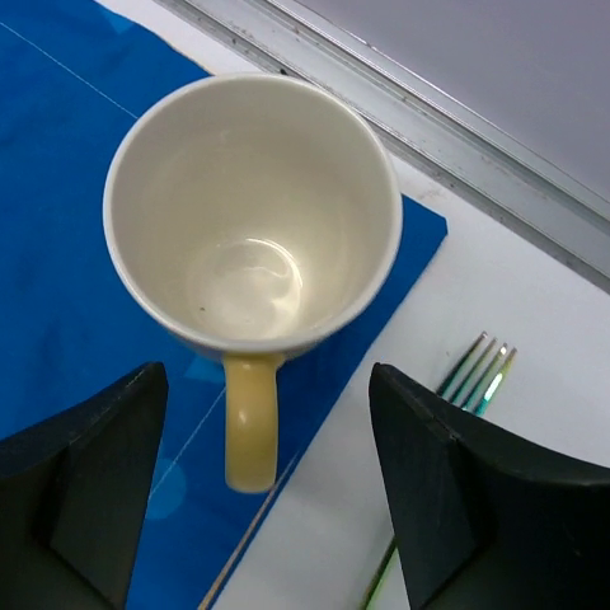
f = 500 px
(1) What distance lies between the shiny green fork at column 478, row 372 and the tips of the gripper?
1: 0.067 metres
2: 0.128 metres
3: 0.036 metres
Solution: 2: 0.128 metres
